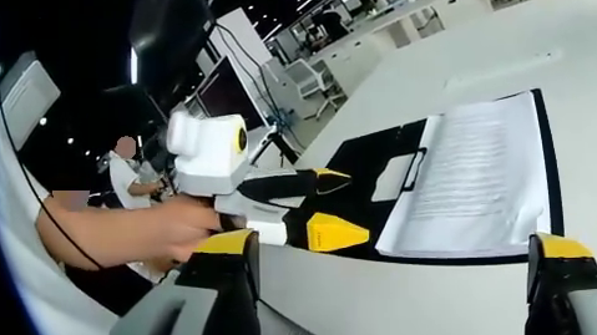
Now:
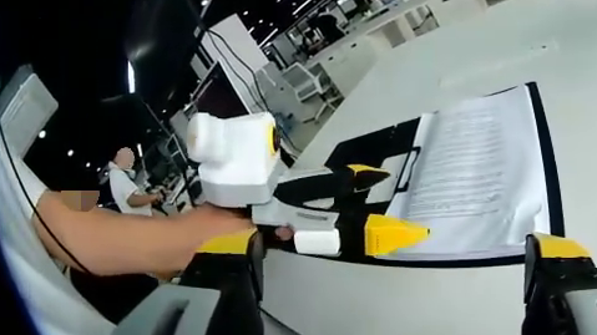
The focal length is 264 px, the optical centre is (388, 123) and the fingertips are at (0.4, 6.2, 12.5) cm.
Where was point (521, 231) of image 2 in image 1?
[524, 231]
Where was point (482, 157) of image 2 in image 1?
[487, 160]
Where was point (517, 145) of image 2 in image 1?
[521, 149]
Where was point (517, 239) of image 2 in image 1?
[521, 239]
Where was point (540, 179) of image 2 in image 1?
[542, 183]
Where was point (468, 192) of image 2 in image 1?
[473, 193]
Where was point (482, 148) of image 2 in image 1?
[487, 151]
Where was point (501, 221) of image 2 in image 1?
[505, 221]
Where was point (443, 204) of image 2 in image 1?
[448, 204]
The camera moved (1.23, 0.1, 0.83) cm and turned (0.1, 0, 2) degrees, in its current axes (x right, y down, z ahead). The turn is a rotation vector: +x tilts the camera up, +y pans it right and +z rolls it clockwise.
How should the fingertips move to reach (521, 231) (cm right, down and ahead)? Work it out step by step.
Match in image 1: (524, 231)
Lens distortion: too large to triangulate
Estimated depth: about 21.7 cm
Right of the camera: about 12.9 cm
Down from the camera: about 10.5 cm
From the fingertips = (right, down, depth) - fingertips = (12.9, 10.5, 21.7) - (0.4, 6.2, 12.5) = (12.5, 4.3, 9.2) cm
Would the fingertips close on that exact spot? no
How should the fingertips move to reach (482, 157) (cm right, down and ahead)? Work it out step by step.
Match in image 1: (487, 160)
Lens distortion: small
Without the rotation = (487, 160) rotated by (-0.1, 0, -2) degrees = (488, 157)
Parallax in x = 488 - 482 = 6 px, too small to triangulate
Estimated depth: about 33.7 cm
Right of the camera: about 12.7 cm
Down from the camera: about 4.6 cm
From the fingertips = (right, down, depth) - fingertips = (12.7, 4.6, 33.7) - (0.4, 6.2, 12.5) = (12.3, -1.6, 21.2) cm
Would the fingertips close on that exact spot? no
